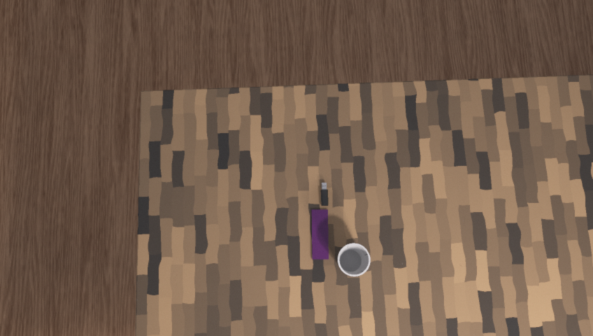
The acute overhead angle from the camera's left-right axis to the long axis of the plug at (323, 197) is 88 degrees.
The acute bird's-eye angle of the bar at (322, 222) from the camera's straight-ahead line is 2 degrees.
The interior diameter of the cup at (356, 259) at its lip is 4.7 cm.
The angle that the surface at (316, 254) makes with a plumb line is 90 degrees.
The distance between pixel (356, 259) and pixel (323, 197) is 11.9 cm.
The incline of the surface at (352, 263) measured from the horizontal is 0 degrees.
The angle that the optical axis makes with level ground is 79 degrees.
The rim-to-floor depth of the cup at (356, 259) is 6.1 cm.
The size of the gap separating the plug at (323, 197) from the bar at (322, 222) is 0.7 cm.
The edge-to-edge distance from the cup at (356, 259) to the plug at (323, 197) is 8.0 cm.
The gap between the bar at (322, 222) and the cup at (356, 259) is 1.6 cm.
